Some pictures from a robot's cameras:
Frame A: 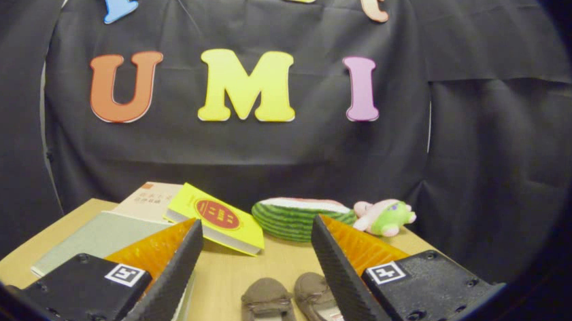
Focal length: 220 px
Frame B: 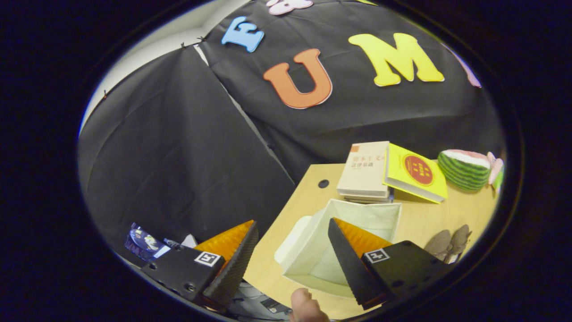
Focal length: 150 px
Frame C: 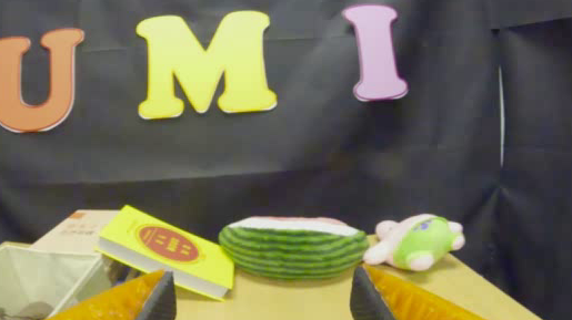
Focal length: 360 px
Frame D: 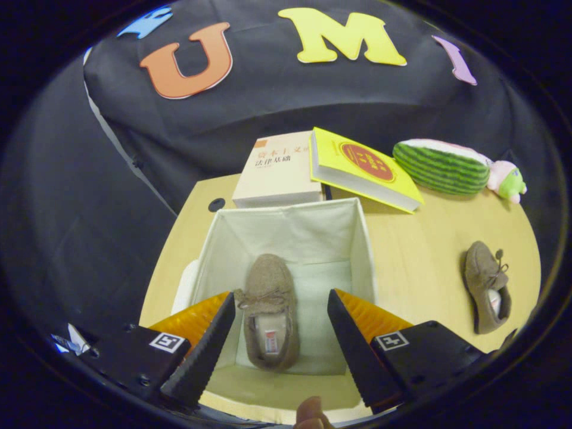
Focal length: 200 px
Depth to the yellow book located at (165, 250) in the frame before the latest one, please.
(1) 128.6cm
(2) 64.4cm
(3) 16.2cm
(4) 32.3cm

2

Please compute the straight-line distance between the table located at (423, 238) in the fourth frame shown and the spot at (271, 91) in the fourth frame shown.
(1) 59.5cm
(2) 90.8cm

1

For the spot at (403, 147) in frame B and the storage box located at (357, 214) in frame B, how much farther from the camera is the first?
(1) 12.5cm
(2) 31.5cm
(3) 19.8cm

3

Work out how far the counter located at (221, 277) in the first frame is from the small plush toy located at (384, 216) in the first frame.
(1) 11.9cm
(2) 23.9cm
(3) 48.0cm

3

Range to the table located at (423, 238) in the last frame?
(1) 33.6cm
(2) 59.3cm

1

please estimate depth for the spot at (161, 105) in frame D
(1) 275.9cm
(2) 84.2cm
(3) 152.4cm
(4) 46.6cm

4

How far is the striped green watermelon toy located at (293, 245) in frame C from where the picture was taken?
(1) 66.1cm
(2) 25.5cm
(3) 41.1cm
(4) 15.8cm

1

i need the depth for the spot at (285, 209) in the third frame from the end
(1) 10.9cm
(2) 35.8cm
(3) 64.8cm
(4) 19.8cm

3

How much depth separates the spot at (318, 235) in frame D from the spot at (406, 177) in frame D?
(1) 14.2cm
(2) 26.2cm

1

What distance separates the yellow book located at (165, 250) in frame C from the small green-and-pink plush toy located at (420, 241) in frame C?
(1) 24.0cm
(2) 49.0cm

2

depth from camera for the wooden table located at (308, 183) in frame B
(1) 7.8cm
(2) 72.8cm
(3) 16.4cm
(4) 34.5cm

2

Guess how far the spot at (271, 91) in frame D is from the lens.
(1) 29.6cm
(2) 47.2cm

2

